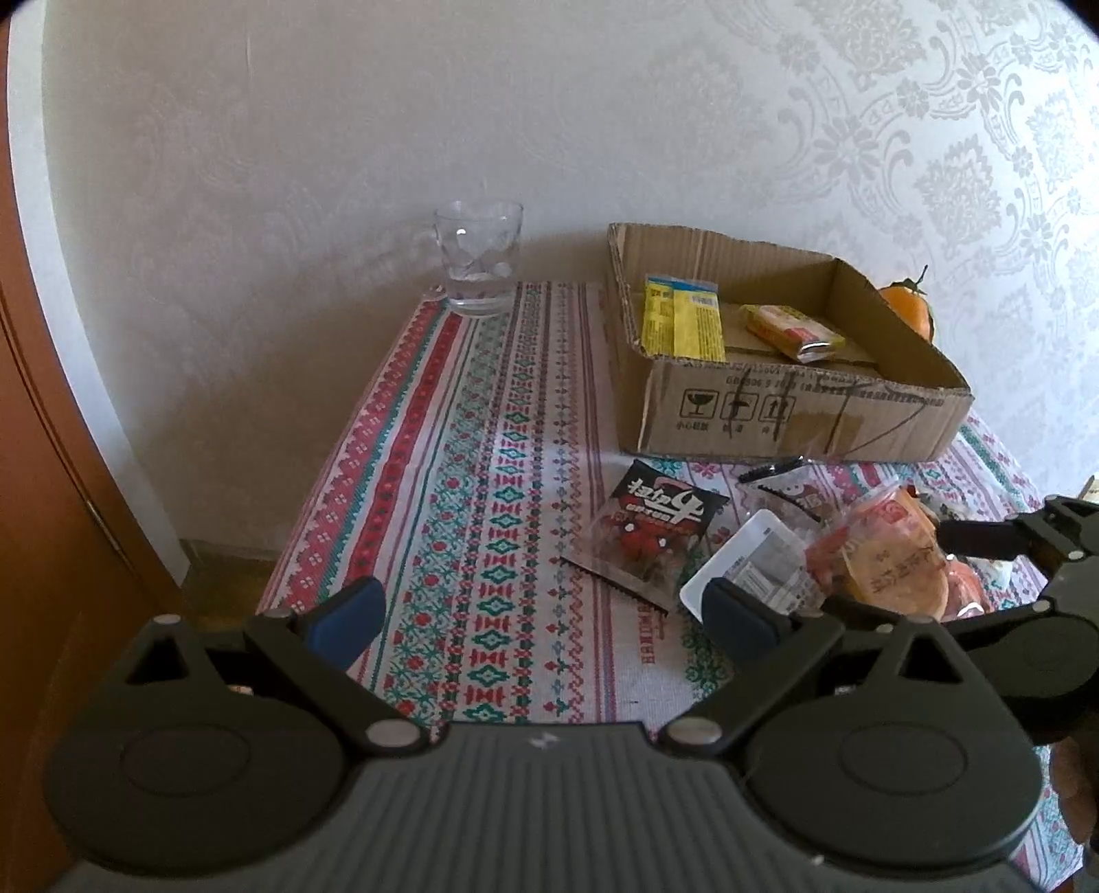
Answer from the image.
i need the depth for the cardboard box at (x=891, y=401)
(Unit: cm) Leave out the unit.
26.5
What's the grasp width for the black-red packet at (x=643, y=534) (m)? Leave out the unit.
0.049
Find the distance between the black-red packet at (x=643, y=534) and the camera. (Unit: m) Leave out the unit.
0.238
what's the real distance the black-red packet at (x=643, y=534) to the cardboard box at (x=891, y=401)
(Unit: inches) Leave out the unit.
7.3
